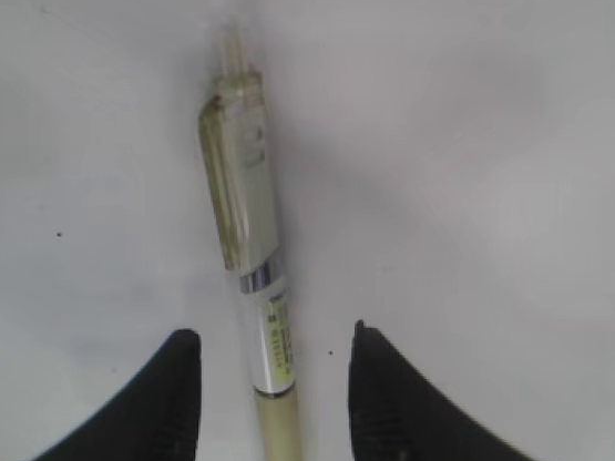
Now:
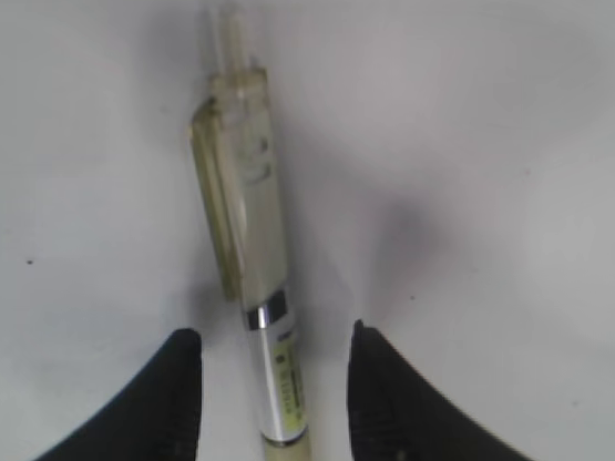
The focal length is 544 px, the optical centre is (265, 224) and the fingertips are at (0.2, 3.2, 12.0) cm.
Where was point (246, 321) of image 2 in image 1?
[243, 285]
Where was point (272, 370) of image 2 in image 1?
[265, 327]
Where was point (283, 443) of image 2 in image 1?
[273, 395]
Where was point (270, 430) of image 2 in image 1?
[262, 383]
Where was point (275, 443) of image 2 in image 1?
[266, 395]
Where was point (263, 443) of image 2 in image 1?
[256, 397]
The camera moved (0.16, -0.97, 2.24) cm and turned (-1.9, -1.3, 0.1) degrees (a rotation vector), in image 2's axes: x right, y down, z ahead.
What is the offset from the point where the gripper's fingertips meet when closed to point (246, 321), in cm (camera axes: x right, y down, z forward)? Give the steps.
In image 1: (243, 285)
Lens distortion: small
With the camera's turn undone = (243, 285) rotated by (1.9, 1.3, -0.1) degrees = (255, 267)
Parallax in y = 267 - 321 = -54 px
Pixels from centre = 267 - 224 = 43 px
Depth = (focal length * move down - pixels from centre * move ahead) / parallax = (544 * (-0.97) - 43 * 2.24) / (-54) = (-527.68 - 96.32) / (-54) = -624 / (-54) = 11.6 cm
Right of the camera = (x - centre x) * depth / focal length = (246 - 265) * 11.6 / 544 = -0.4 cm
Down from the camera = (y - centre y) * depth / focal length = (321 - 224) * 11.6 / 544 = 2.1 cm
Offset = (right, down, depth) - fingertips = (-0.4, 2.1, 11.6) - (0.2, 3.2, 12.0) = (-0.6, -1.1, -0.4) cm
Is that point where the fingertips would close? maybe
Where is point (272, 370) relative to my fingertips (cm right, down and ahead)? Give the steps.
In image 1: (265, 327)
Lens distortion: small
With the camera's turn undone = (265, 327) rotated by (1.9, 1.3, -0.1) degrees = (277, 308)
Parallax in y = 308 - 370 = -62 px
Pixels from centre = 308 - 224 = 84 px
Depth = (focal length * move down - pixels from centre * move ahead) / parallax = (544 * (-0.97) - 84 * 2.24) / (-62) = (-527.68 - 188.16) / (-62) = -715.84 / (-62) = 11.5 cm
Right of the camera = (x - centre x) * depth / focal length = (272 - 265) * 11.5 / 544 = 0.1 cm
Down from the camera = (y - centre y) * depth / focal length = (370 - 224) * 11.5 / 544 = 3.1 cm
Offset = (right, down, depth) - fingertips = (0.1, 3.1, 11.5) - (0.2, 3.2, 12.0) = (-0.1, -0.1, -0.5) cm
Is that point where the fingertips would close? yes
